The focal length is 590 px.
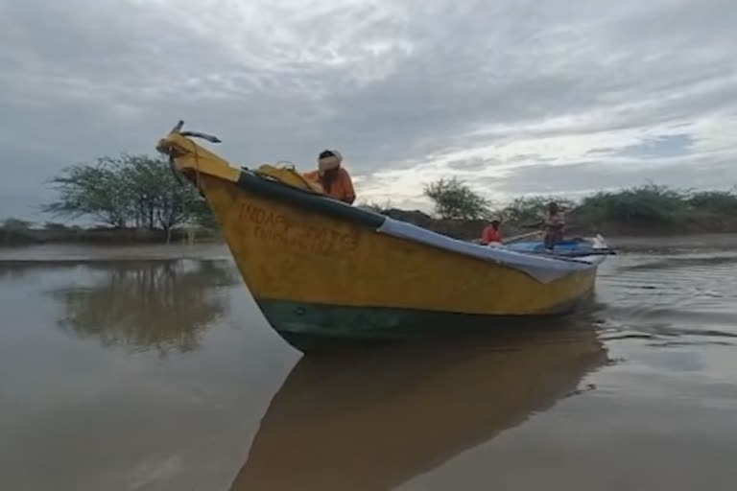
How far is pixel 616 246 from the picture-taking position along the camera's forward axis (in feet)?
75.4

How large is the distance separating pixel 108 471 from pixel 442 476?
153cm

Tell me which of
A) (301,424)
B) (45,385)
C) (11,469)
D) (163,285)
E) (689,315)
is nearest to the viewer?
(11,469)

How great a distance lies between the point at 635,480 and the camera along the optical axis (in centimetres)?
253

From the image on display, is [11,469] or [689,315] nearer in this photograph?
[11,469]

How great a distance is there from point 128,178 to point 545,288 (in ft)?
79.9

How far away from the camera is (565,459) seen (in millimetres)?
2748

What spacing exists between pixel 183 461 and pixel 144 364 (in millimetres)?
2194

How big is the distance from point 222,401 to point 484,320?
8.79ft

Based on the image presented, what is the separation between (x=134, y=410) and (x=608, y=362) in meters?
3.44

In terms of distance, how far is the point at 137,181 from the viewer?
26.4 m

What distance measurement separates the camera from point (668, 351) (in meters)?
4.81

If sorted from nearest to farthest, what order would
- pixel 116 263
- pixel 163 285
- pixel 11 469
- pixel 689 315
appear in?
pixel 11 469
pixel 689 315
pixel 163 285
pixel 116 263

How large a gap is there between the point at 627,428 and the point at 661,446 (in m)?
0.26

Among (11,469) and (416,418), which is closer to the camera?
(11,469)

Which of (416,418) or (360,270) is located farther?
(360,270)

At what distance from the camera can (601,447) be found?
2889 millimetres

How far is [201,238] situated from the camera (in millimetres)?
27344

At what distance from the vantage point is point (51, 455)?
115 inches

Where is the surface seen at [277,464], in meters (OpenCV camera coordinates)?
(-0.43, 1.04, 2.82)

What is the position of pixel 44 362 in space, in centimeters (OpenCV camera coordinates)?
(-267, 97, 489)

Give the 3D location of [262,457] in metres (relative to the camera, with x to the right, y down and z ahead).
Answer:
(-0.52, 1.04, 2.91)

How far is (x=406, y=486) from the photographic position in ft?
8.38
